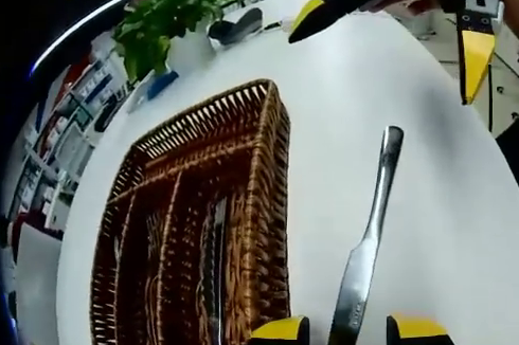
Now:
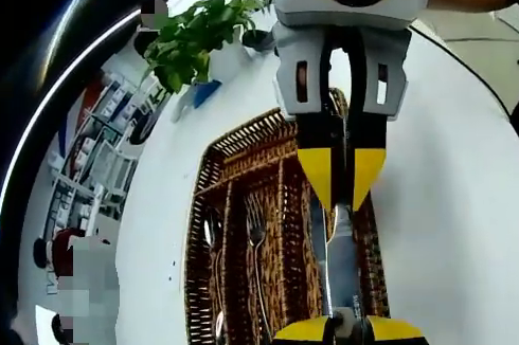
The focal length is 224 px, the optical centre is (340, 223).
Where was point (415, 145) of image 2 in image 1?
[365, 163]
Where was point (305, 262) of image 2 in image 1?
[198, 314]
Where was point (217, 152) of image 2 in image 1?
[142, 154]
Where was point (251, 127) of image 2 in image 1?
[174, 126]
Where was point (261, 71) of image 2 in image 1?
[217, 66]
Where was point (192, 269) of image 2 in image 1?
[98, 292]
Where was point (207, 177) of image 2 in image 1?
[125, 182]
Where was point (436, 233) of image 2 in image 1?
[380, 300]
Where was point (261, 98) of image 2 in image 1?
[203, 94]
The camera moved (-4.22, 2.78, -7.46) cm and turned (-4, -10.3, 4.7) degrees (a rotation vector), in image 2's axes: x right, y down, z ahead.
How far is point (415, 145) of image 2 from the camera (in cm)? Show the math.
In image 1: (365, 163)
Lens distortion: too large to triangulate
Depth by eye ≈ 24.8 cm
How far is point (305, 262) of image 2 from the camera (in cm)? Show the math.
In image 1: (198, 314)
Lens distortion: too large to triangulate
Depth by eye ≈ 24.2 cm
